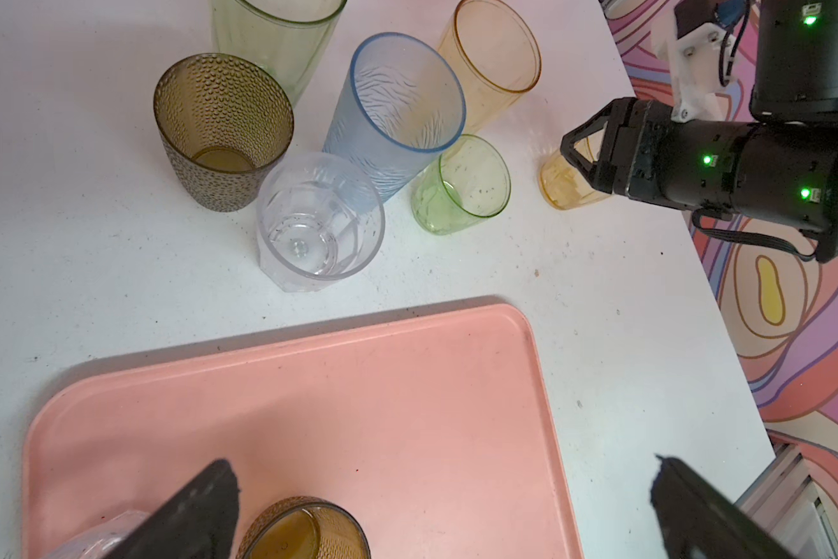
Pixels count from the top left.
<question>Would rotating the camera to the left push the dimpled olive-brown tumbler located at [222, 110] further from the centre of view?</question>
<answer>no</answer>
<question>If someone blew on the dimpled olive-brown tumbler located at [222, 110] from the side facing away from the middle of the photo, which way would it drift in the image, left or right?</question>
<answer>right</answer>
